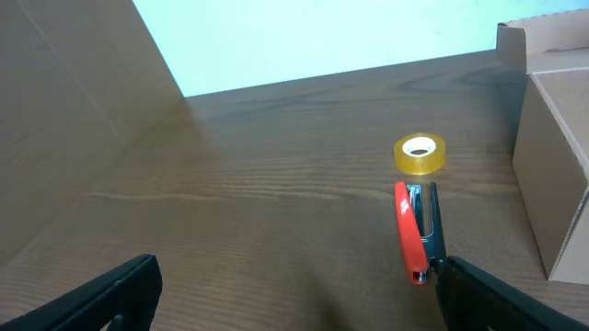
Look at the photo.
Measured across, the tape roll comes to 0.05m.
